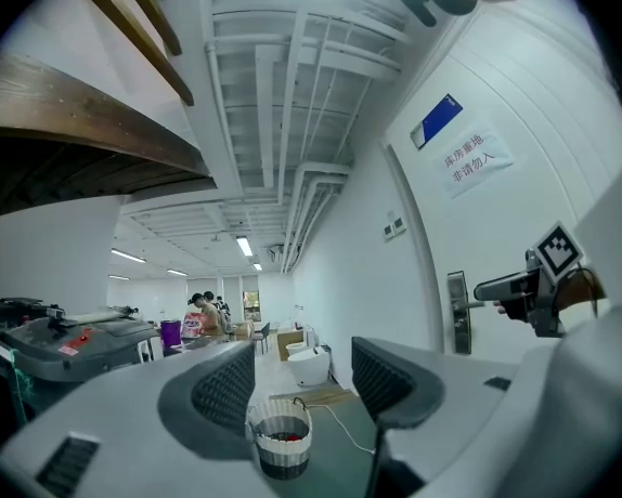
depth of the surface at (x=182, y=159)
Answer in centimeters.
83.4 cm.
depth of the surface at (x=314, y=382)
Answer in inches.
80.0 in.
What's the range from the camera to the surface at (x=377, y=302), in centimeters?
120.3 cm.
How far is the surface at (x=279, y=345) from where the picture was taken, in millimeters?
3248 mm.
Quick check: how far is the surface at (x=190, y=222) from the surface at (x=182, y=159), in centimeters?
217.8 cm.
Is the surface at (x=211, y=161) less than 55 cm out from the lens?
No.
